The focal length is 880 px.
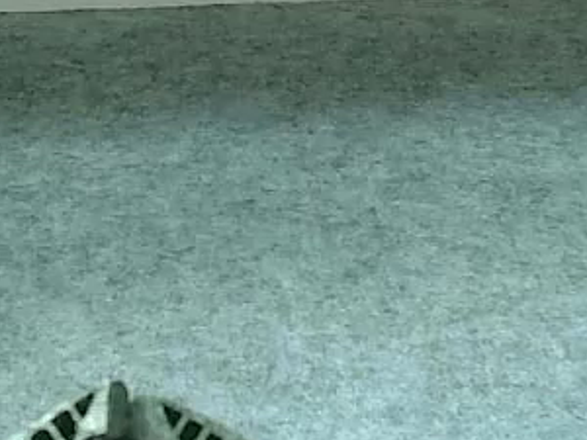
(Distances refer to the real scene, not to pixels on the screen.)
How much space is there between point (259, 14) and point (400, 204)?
6.06 inches

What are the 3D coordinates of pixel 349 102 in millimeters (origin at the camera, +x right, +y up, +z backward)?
(23, 50, -379)

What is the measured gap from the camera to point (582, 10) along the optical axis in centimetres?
46.0

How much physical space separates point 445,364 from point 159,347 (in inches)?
3.37

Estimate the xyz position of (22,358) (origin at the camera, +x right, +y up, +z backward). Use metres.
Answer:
(-0.080, -0.041, -0.254)

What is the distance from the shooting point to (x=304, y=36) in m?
0.420

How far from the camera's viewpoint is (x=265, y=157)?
1.125 feet

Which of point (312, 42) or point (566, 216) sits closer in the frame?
point (566, 216)

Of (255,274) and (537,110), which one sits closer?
(255,274)

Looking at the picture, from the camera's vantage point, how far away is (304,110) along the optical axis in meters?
0.370

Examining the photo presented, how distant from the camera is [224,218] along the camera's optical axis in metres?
0.313

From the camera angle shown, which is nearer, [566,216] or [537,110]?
[566,216]

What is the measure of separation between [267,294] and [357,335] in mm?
32

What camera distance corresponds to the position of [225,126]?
0.358m

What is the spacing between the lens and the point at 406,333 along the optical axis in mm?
277

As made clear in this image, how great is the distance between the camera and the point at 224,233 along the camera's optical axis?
1.003 feet

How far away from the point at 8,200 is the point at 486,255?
0.553ft

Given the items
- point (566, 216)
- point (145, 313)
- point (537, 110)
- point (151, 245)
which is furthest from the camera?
point (537, 110)

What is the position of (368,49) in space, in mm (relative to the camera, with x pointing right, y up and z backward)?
(35, 79, -415)

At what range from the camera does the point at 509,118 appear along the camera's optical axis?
378 mm

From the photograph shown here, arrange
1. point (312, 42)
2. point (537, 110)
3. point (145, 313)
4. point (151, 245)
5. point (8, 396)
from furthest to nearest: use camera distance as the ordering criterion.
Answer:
point (312, 42), point (537, 110), point (151, 245), point (145, 313), point (8, 396)

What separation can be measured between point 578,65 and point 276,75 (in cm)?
13.8

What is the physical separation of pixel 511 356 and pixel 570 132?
135 millimetres
